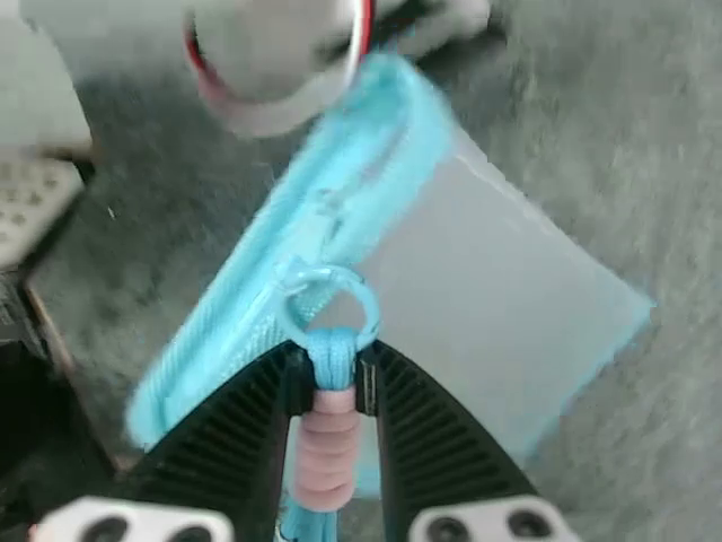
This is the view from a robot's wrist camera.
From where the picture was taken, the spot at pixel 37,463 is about 252 mm away.
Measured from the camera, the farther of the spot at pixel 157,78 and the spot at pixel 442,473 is the spot at pixel 157,78.
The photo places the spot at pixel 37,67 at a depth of 230 mm.
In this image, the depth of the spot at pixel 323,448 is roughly 131 mm.
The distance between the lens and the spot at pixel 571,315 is 268 mm.
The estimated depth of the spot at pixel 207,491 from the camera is 83 mm.
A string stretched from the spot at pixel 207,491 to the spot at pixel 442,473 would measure 40 mm.
